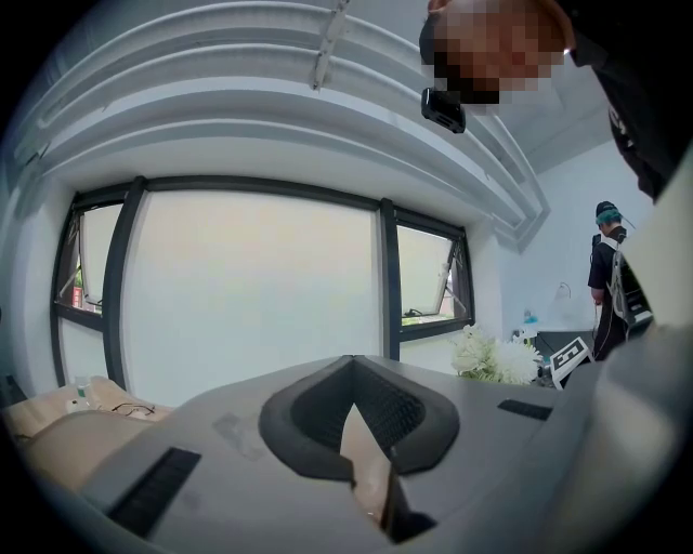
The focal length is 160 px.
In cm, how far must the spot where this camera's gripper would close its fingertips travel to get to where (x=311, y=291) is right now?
77.9

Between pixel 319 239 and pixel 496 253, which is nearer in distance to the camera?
pixel 319 239

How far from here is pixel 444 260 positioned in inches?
57.65

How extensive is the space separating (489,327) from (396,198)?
1285 mm

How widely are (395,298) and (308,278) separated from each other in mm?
517

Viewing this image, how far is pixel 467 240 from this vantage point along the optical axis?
52.12 inches

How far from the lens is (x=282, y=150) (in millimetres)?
612

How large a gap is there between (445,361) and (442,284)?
0.71 metres

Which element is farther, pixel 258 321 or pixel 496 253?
pixel 496 253

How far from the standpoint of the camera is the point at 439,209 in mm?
1101

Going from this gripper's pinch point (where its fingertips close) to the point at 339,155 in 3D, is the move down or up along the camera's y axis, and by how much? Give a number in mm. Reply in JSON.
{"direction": "up", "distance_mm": 625}

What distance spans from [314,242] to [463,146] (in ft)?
3.55

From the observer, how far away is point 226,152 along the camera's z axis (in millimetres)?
549

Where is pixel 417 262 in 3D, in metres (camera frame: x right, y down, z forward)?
(0.579, -0.120, 1.323)

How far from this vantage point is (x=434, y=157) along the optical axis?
33.74 inches

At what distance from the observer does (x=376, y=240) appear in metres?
1.07

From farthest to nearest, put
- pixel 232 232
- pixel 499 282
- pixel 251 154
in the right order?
pixel 499 282
pixel 232 232
pixel 251 154

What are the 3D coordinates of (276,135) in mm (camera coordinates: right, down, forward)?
(-320, -624, 556)

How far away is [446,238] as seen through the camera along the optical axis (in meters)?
1.36

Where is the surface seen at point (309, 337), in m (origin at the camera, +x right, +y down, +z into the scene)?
(-0.209, 0.319, 0.819)

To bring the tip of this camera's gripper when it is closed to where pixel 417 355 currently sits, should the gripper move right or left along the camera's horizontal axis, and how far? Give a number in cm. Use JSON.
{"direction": "right", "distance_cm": 46.6}

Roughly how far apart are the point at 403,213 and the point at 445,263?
0.75 m

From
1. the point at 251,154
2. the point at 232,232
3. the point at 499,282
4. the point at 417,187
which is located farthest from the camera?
the point at 499,282

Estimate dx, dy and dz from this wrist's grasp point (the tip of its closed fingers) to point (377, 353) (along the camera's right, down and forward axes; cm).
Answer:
(16.7, 42.1, 83.8)

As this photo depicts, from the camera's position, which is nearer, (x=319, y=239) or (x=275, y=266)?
(x=275, y=266)

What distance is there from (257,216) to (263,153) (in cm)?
33.7

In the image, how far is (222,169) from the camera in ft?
2.13
